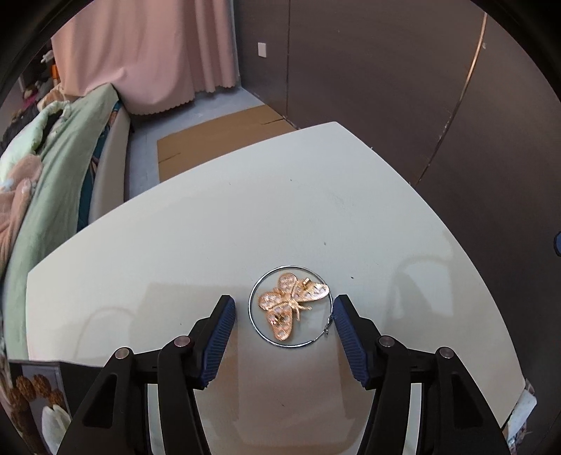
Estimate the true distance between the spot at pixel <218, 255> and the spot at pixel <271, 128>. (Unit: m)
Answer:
Straight-line distance, the spot at pixel <218, 255> to the spot at pixel <271, 128>: 0.995 m.
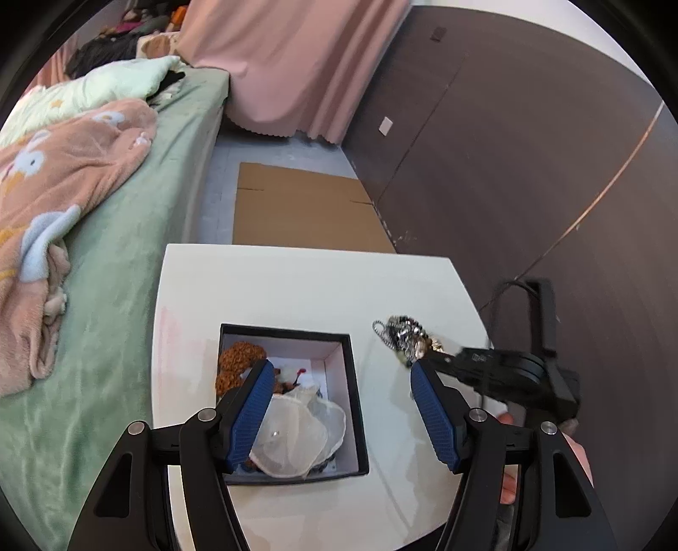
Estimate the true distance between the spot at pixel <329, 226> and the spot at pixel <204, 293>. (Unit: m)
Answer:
Straight-line distance, the spot at pixel <329, 226> to the spot at pixel <204, 293>: 0.880 m.
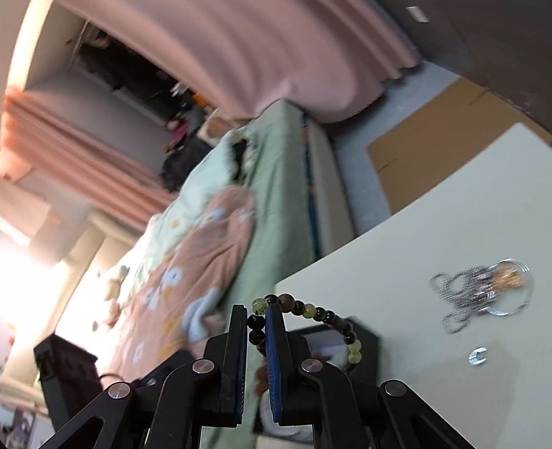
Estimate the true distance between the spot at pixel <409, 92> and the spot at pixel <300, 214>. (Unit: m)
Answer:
Straight-line distance, the spot at pixel <409, 92> to the spot at pixel <300, 214>: 1.153 m.
